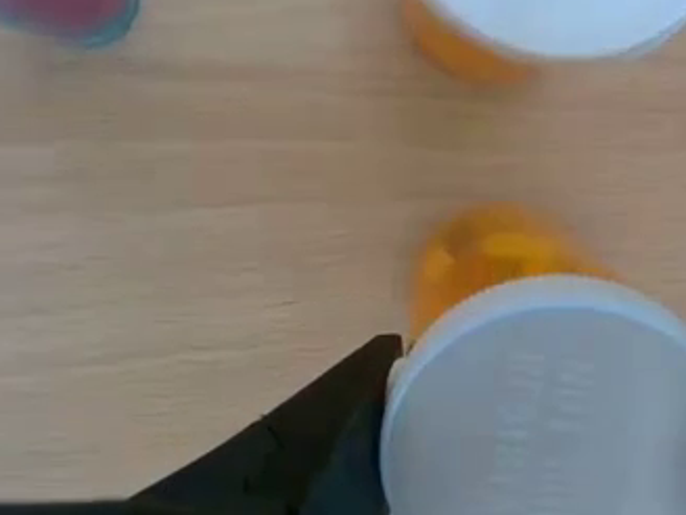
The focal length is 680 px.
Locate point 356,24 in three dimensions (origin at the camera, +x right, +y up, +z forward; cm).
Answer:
(0.3, 4.8, 13.9)

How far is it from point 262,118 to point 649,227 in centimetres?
8.7

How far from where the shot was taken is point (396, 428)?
0.080 metres

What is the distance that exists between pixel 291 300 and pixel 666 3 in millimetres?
97

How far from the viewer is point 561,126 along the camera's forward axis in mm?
141

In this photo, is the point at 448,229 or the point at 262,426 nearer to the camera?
the point at 262,426

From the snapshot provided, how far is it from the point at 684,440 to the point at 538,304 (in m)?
0.024

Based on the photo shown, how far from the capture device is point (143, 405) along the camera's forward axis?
154 millimetres

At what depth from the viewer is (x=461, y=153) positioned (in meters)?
0.142

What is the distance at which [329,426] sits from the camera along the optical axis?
78 millimetres

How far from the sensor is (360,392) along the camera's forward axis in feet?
0.278

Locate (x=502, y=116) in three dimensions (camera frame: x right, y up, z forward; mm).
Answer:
(34, 30, 141)

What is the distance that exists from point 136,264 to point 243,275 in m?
0.021

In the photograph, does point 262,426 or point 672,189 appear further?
point 672,189

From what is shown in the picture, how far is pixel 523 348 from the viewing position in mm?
76

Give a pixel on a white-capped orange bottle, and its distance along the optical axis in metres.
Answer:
(555, 436), 0.077 metres

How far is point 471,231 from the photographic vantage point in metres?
0.144
